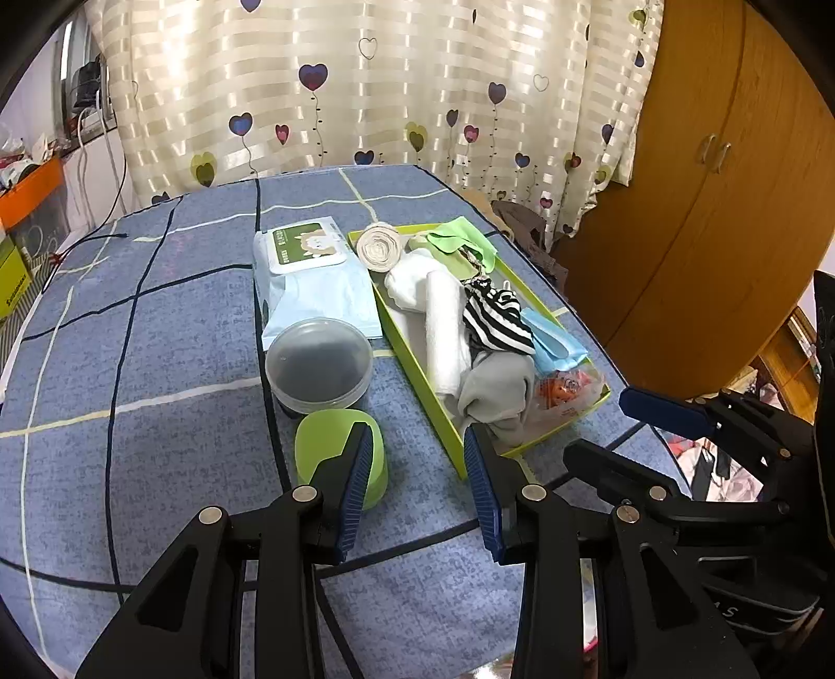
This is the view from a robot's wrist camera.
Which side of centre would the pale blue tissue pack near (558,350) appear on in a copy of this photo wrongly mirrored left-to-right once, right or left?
Left.
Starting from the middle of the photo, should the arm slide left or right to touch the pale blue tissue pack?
Right.
